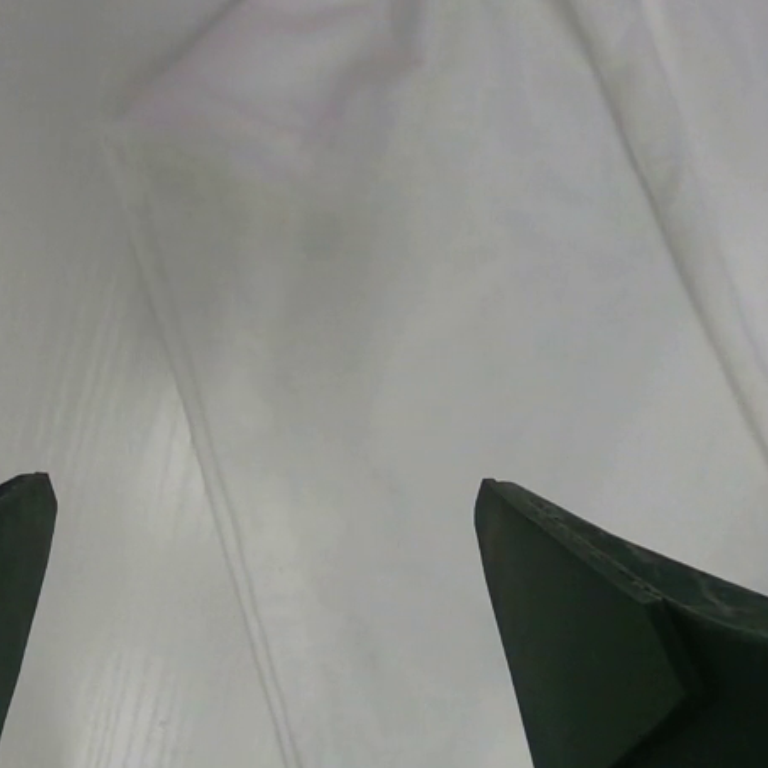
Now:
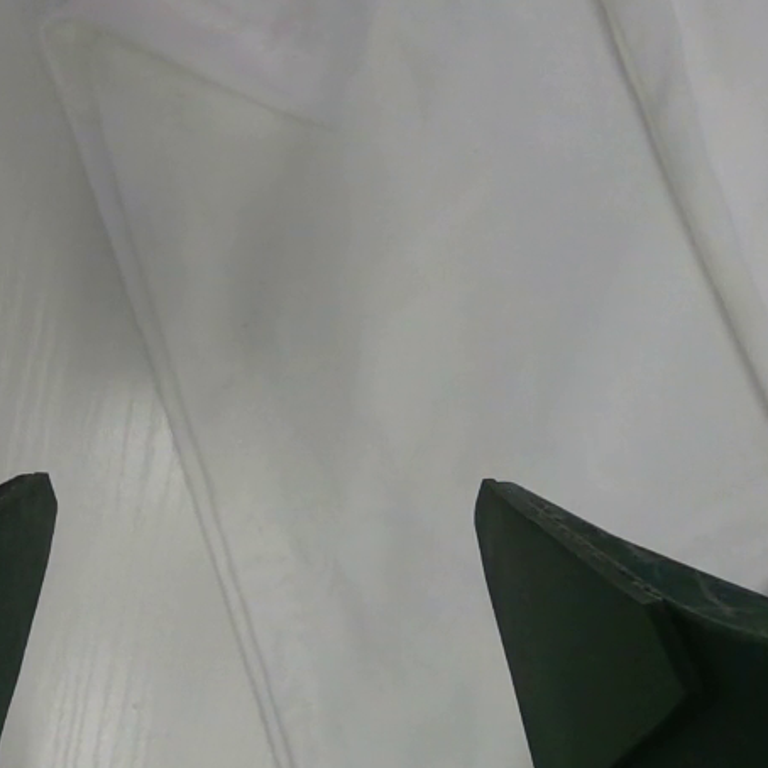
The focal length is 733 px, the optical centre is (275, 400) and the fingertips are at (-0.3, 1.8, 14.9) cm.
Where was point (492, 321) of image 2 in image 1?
[503, 382]
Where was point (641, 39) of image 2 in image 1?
[651, 134]
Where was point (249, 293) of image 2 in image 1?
[277, 356]
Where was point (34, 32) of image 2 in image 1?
[96, 141]
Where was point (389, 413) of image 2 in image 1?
[405, 466]
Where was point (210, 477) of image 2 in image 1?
[237, 520]
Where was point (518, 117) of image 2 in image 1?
[532, 203]
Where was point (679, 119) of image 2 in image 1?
[688, 205]
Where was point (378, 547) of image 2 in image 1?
[391, 588]
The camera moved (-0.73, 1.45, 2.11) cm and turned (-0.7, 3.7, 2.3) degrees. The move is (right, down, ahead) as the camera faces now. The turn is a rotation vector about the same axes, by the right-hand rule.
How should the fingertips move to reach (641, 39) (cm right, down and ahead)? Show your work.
Match in image 1: (651, 134)
Lens distortion: small
Corrected for the turn = (651, 134) rotated by (0.7, -3.7, -2.3) degrees = (584, 118)
Shift in y = 118 - 39 = 79 px
Pixels from centre = 118 - 400 = -282 px
Depth = (focal length · move down - pixels from centre · move ahead) / shift = (733 · 1.45 - (-282) · 2.11) / 79 = (1062.85 - (-595.02)) / 79 = 1657.87 / 79 = 21.0 cm
Right of the camera ≈ 10.6 cm
Down from the camera ≈ -10.5 cm
From the fingertips = (right, down, depth) - fingertips = (10.6, -10.5, 21.0) - (-0.3, 1.8, 14.9) = (10.9, -12.3, 6.1) cm
Between the fingers? no
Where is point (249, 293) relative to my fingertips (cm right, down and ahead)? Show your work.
Match in image 1: (277, 356)
Lens distortion: small
Corrected for the turn = (277, 356) rotated by (0.7, -3.7, -2.3) degrees = (228, 348)
Shift in y = 348 - 293 = 55 px
Pixels from centre = 348 - 400 = -52 px
Depth = (focal length · move down - pixels from centre · move ahead) / shift = (733 · 1.45 - (-52) · 2.11) / 55 = (1062.85 - (-109.72)) / 55 = 1172.57 / 55 = 21.3 cm
Right of the camera = (x - centre x) · depth / focal length = (249 - 275) · 21.3 / 733 = -0.8 cm
Down from the camera = (y - centre y) · depth / focal length = (293 - 400) · 21.3 / 733 = -3.1 cm
From the fingertips = (right, down, depth) - fingertips = (-0.8, -3.1, 21.3) - (-0.3, 1.8, 14.9) = (-0.5, -4.9, 6.4) cm
Between the fingers? no
